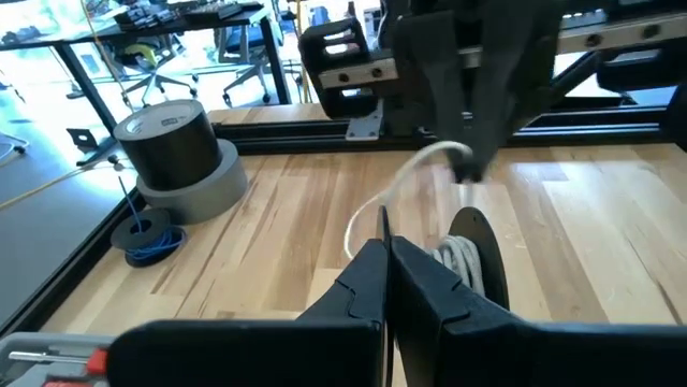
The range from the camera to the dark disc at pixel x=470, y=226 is 14.9 centimeters.
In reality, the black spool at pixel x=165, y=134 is 10.1 centimeters wide.
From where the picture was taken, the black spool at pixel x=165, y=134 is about 38.9 centimeters away.
